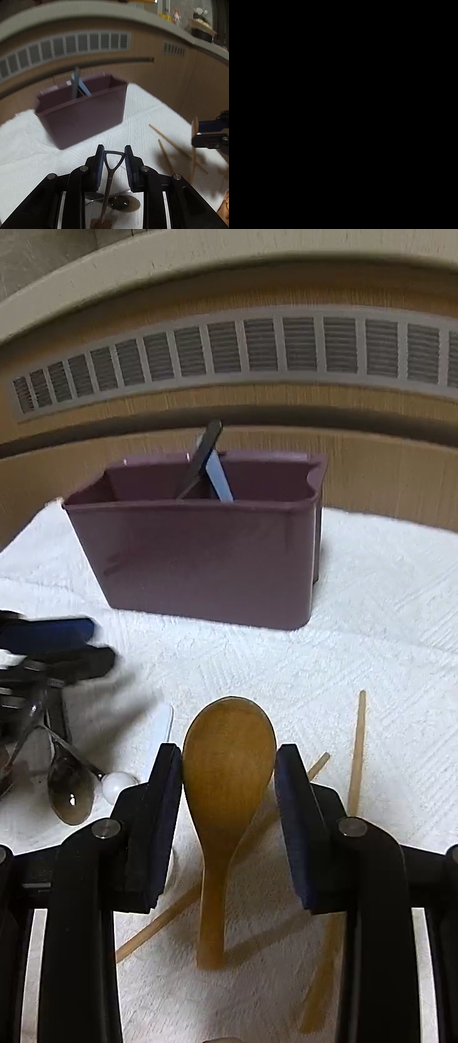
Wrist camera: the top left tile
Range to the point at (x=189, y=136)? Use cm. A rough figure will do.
Looks like 25 centimeters.
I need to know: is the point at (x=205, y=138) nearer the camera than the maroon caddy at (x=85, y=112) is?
Yes
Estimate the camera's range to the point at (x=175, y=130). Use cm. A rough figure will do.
It's roughly 26 centimeters from the lens.
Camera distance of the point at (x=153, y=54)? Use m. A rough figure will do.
Somewhere near 0.43 meters.
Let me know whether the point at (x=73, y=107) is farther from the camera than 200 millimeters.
No
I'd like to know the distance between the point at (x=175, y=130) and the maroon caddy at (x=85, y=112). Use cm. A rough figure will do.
roughly 24 centimeters
